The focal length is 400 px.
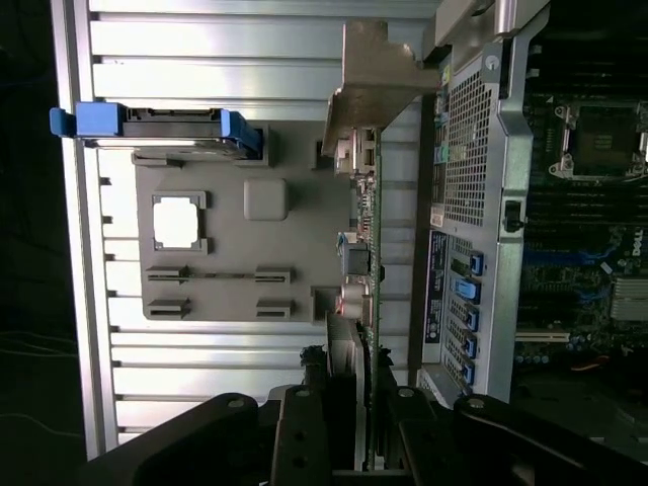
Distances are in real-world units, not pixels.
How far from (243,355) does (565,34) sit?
1.483 feet

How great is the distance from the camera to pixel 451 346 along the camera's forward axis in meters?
0.395

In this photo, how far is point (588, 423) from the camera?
33.1cm

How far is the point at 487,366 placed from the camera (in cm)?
26.5

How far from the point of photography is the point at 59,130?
0.796 ft

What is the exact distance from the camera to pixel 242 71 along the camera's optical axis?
1.295 ft

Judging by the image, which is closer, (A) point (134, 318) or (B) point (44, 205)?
(A) point (134, 318)

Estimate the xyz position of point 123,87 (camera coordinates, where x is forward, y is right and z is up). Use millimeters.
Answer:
(398, -201, 162)

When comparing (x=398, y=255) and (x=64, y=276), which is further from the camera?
(x=64, y=276)

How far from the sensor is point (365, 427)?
0.406ft

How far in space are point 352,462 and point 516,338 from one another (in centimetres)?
34.4

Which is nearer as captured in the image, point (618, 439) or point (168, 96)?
point (618, 439)

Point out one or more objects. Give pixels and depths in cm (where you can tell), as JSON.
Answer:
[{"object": "tray", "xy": [229, 244], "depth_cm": 41.5}, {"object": "gpu", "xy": [370, 244]}]

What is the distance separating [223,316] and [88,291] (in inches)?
5.94

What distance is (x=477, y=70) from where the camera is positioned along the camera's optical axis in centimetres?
28.7

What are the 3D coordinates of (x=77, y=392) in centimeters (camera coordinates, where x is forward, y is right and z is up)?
(136.2, -84.8, -49.9)

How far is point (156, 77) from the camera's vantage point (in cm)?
39.6

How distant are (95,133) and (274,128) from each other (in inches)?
7.23
